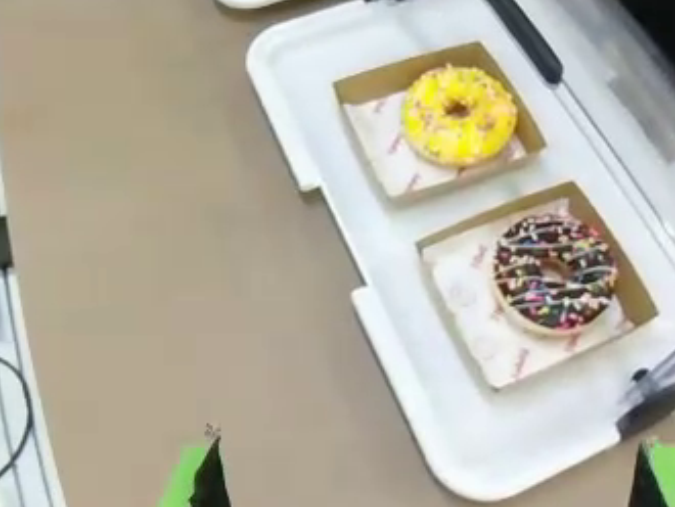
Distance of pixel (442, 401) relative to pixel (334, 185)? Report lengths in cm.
The distance is about 19.6 cm.
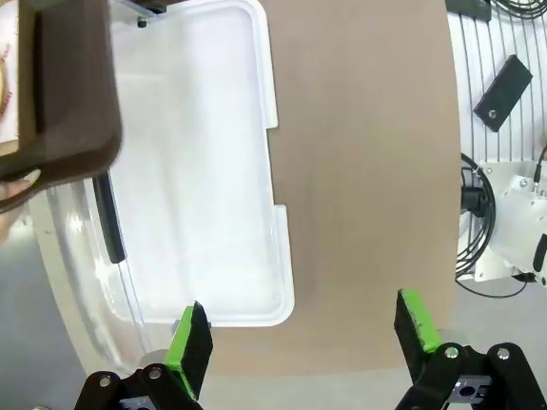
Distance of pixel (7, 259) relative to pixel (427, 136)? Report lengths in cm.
The distance is about 225.0 cm.
